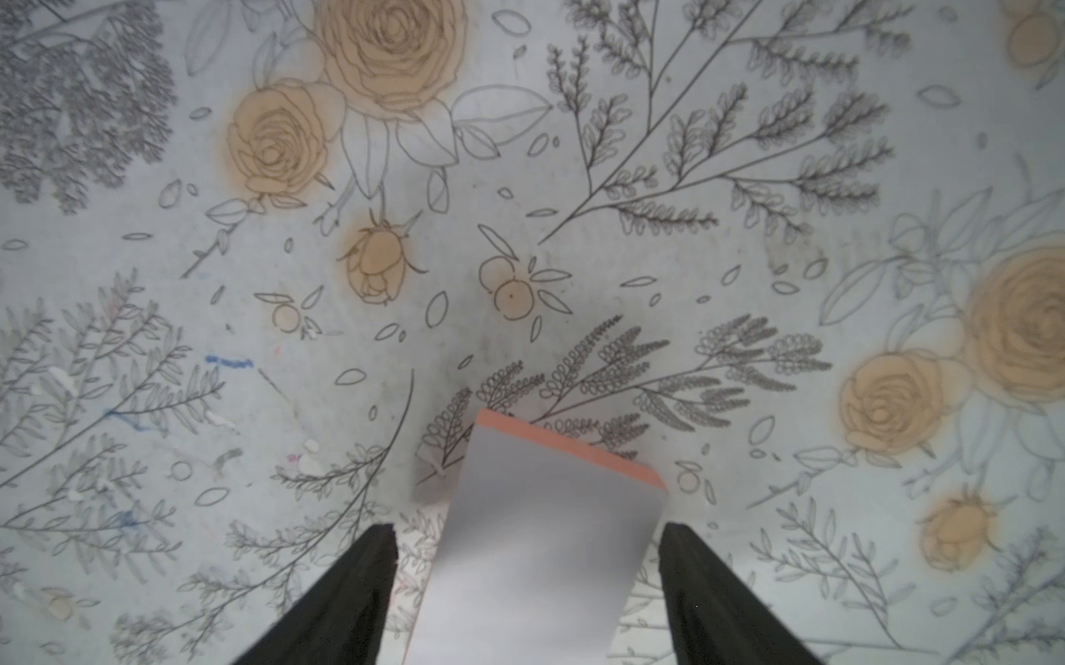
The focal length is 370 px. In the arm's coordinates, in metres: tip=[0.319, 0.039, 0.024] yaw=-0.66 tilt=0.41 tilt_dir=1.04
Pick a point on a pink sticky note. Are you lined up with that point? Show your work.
Pink sticky note: at (556, 509)
Where the gripper would land: (530, 540)
Error right in the picture ≈ 0.007 m
Error up in the picture ≈ 0.008 m
Picture right, in the arm's axes = (cos(yaw), sin(yaw)) = (cos(-0.66), sin(-0.66)) = (0.790, -0.613)
Picture up, in the arm's axes = (-sin(yaw), cos(yaw)) = (0.613, 0.790)
Move = error right × picture right + error up × picture up = 0.007 × (0.790, -0.613) + 0.008 × (0.613, 0.790) = (0.010, 0.002) m
New position = tip + move = (0.319, 0.039) + (0.010, 0.002) = (0.329, 0.041) m
Distance to move = √(0.010² + 0.002²) = 0.010 m
Lined up (within 0.02 m)? 0.010 < 0.02, so yes
